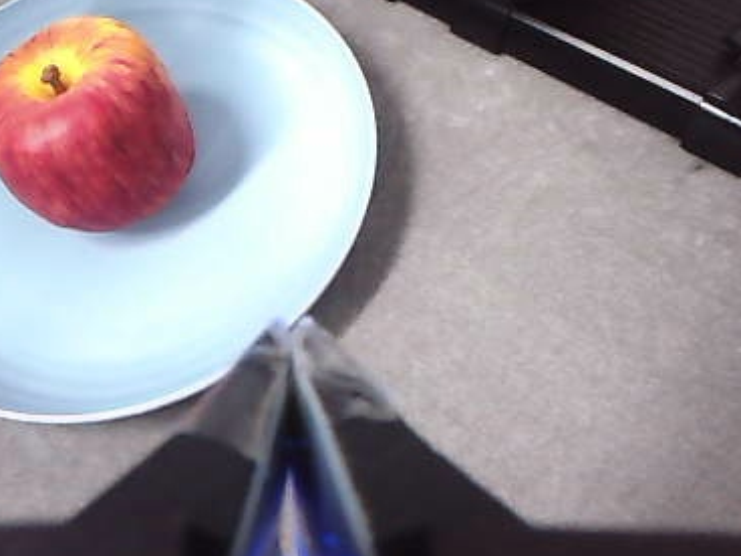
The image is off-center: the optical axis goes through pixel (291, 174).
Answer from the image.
Query: position of the apple wrt camera, x right, y forward, z up, units inches?
Result: -2.6, 11.5, 0.5
